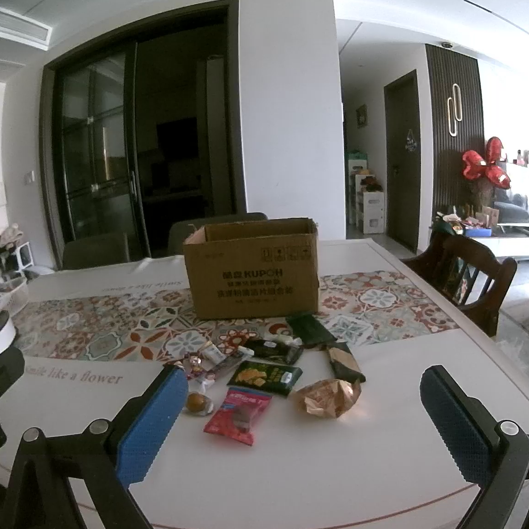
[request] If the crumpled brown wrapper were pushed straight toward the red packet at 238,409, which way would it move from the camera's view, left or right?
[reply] left
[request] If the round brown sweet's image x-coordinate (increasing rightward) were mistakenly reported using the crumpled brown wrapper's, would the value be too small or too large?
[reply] too large
